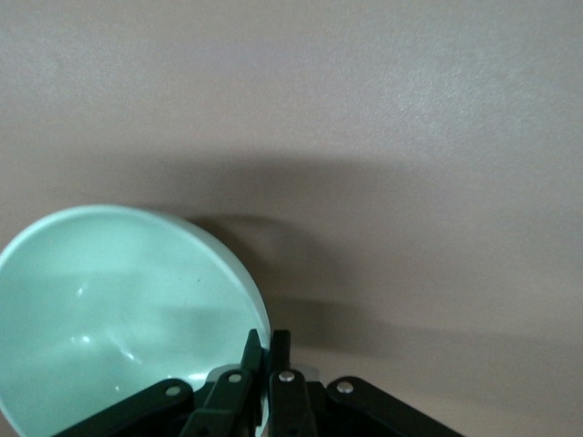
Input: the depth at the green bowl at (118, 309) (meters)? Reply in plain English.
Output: From where the picture was taken, the green bowl at (118, 309) is about 0.194 meters away.
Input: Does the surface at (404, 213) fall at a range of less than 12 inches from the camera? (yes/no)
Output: Yes.
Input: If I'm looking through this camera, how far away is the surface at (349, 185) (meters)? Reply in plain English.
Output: The distance from the camera to the surface at (349, 185) is 0.171 meters.
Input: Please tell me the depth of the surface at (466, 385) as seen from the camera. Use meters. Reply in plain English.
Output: From where the picture was taken, the surface at (466, 385) is about 0.183 meters away.
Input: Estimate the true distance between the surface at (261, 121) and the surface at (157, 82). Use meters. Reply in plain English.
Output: The distance separating the surface at (261, 121) and the surface at (157, 82) is roughly 0.057 meters.
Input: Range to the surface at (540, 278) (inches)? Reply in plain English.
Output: Along the camera's viewing axis, the surface at (540, 278) is 6.5 inches out.
